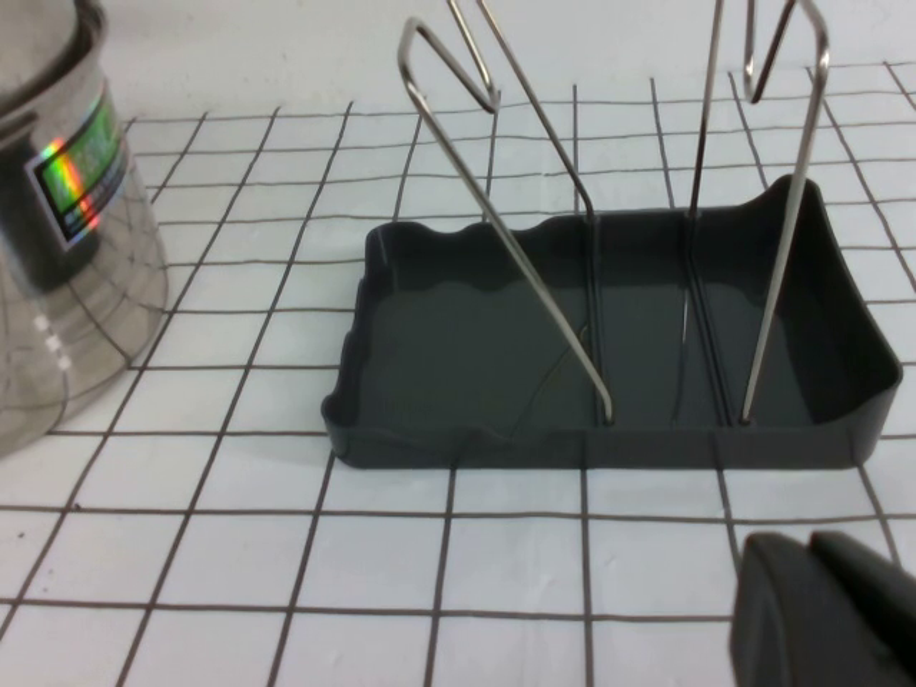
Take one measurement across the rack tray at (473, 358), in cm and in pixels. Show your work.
Physical span: about 21.0 cm
Opposite edges: (351, 328), (874, 322)
Apparent span = sqrt((874 - 351)^2 + (328 - 322)^2) = 523 px
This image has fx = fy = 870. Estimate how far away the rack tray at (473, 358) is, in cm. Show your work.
Depth = focal length * physical span / apparent span = 870 * 21.0 / 523 = 34.9 cm
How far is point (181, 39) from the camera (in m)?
0.56
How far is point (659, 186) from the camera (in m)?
0.47
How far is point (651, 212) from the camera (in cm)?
41.6
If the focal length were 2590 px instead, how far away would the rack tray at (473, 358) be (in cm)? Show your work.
Depth = focal length * physical span / apparent span = 2590 * 21.0 / 523 = 104.0 cm
